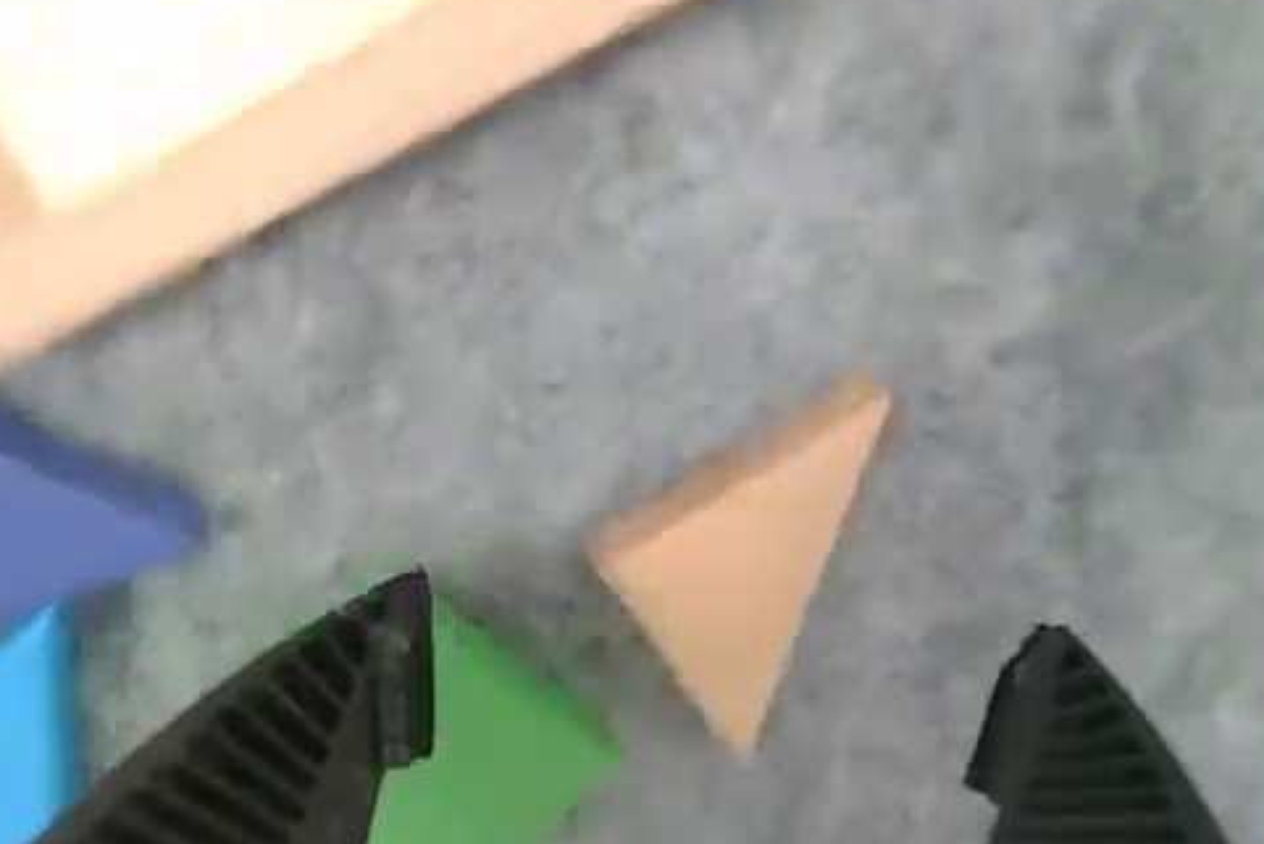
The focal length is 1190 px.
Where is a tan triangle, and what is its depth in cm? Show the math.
Pixel: (742, 545)
Endpoints: (650, 503), (821, 572)
Size in the image = sqrt((821 - 650)**2 + (572 - 503)**2) = 184 px
Actual size ~ 2.2 cm
Distance from the camera = focal length * actual size / size in the image = 1190 * 2.2 / 184 = 14.2 cm
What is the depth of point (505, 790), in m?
0.144
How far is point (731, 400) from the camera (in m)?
0.135
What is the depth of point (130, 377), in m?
0.127
